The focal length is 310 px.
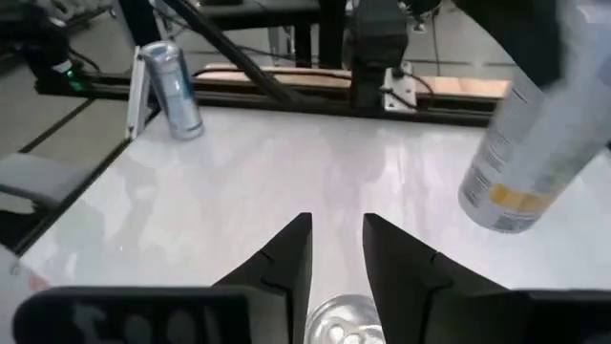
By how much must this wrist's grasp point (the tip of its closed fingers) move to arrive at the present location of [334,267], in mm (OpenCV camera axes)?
(16, 79, 216)

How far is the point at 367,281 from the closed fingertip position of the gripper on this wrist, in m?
0.227

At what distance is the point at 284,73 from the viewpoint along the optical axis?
61.9cm

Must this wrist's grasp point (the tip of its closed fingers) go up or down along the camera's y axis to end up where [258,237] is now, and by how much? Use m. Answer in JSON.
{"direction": "down", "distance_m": 0.054}

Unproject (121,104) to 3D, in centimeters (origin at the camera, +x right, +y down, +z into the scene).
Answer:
(-37.7, -13.9, 61.6)

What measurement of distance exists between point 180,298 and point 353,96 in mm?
509

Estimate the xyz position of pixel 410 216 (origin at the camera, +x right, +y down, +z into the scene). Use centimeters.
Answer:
(12.2, 5.1, 37.2)

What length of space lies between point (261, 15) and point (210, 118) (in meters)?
0.439

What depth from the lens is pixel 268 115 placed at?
21.15 inches

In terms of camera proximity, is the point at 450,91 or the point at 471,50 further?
the point at 471,50

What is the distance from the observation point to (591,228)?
35.3cm

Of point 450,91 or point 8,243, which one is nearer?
point 8,243

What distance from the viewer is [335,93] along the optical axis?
0.555 m

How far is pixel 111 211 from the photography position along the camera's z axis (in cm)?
38.5

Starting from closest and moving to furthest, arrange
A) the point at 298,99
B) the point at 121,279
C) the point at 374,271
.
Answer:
the point at 374,271 < the point at 121,279 < the point at 298,99

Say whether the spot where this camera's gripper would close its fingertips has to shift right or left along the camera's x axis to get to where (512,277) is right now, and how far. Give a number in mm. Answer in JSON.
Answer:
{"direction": "right", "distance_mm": 195}

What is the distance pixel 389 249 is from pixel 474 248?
1.019 feet

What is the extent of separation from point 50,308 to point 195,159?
0.446 meters

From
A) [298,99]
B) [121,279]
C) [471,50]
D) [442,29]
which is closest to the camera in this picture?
[121,279]

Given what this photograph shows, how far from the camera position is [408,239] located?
83 mm

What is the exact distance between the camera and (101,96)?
1.948 ft

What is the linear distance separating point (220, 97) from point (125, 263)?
0.327 m

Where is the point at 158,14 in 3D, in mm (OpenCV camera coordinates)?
(-244, -258, 497)

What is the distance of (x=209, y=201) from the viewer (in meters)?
0.396

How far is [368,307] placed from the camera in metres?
0.167

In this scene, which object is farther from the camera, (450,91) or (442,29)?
(442,29)

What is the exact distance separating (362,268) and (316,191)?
0.397ft
